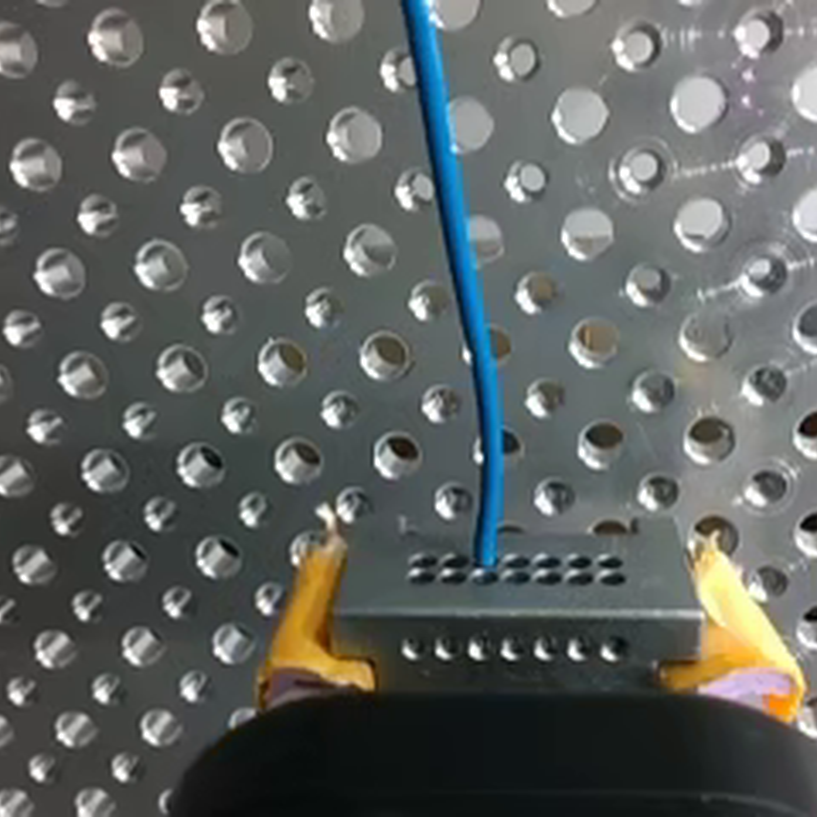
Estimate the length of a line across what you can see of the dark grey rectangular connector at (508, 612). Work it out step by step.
Actual span ≈ 4.1 cm
Edges: (334, 622), (701, 602)
Span in pixels = sqrt((701 - 334)^2 + (622 - 602)^2) = 368 px
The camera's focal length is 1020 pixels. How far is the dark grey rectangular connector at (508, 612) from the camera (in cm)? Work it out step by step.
Distance from the camera = focal length * actual span / span in pixels = 1020 * 4.1 / 368 = 11.4 cm
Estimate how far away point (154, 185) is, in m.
0.19
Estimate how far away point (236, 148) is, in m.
0.18
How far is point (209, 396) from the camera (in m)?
0.20
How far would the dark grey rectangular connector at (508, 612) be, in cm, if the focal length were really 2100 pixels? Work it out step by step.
Distance from the camera = focal length * actual span / span in pixels = 2100 * 4.1 / 368 = 23.4 cm
